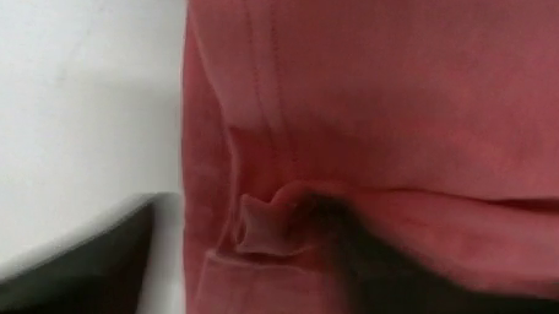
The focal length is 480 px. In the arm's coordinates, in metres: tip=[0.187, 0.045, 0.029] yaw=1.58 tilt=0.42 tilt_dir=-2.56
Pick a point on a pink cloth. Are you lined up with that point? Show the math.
Pink cloth: pixel (423, 42)
Where the gripper would land: (243, 205)
Gap right in the image ≈ 0.046 m
Gap up in the image ≈ 0.055 m
Image right, in the arm's axes = (cos(yaw), sin(yaw)) = (cos(1.58), sin(1.58)) = (-0.009, 1.000)
Image up, in the arm's axes = (-sin(yaw), cos(yaw)) = (-1.000, -0.009)
Move = gap right · image right + gap up · image up = 0.046 · (-0.009, 1.000) + 0.055 · (-1.000, -0.009) = (-0.055, 0.046) m
New position = tip + move = (0.187, 0.045) + (-0.055, 0.046) = (0.132, 0.091) m
Length of the move = √((-0.055)² + 0.046²) = 0.072 m
Lined up (within 0.02 m)? 0.072 ≥ 0.02, so no
